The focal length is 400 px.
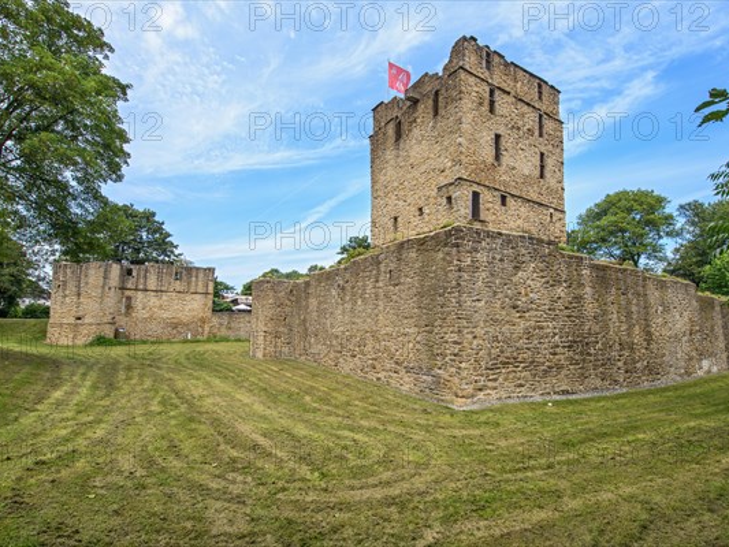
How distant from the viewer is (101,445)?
6018 mm

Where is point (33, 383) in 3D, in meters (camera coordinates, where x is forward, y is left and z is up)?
(10.32, 8.21, -2.74)

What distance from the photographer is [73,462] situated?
531 cm

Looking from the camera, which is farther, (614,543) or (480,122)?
(480,122)

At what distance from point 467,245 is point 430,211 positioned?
10914mm

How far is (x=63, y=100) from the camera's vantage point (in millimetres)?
11245

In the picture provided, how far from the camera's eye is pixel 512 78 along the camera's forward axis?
1984 centimetres

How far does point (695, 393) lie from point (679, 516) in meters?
9.48

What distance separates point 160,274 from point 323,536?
99.1 feet

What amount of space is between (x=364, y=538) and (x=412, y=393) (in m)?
6.52

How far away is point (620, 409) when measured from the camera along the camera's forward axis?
27.8ft

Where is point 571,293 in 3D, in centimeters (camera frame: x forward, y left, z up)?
(1019, -544, -52)

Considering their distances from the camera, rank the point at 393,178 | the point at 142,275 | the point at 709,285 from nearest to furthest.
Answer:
the point at 709,285 → the point at 393,178 → the point at 142,275

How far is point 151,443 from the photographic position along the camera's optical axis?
19.9 feet

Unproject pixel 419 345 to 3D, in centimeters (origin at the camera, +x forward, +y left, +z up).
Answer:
(981, -138, -178)

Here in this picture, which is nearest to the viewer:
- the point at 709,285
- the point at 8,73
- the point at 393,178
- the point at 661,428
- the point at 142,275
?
the point at 661,428

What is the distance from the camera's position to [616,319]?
1116 centimetres

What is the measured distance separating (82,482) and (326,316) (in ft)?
37.1

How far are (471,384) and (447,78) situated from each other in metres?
15.5

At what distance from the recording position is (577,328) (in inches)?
401

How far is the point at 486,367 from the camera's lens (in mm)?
8715

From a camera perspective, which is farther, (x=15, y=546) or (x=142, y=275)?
(x=142, y=275)

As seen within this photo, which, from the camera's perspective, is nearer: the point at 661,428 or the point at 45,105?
the point at 661,428
